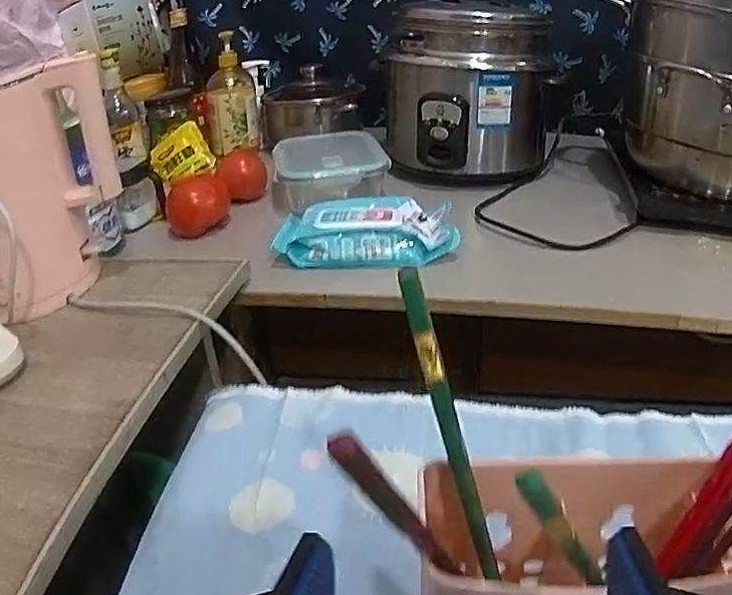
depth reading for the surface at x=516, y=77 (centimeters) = 79
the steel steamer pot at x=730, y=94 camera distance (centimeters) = 63
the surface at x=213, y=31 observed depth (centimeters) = 112
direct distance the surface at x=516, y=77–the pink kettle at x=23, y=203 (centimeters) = 63
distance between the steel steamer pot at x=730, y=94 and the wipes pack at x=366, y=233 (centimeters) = 48
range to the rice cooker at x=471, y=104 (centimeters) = 80
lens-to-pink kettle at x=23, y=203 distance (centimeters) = 53
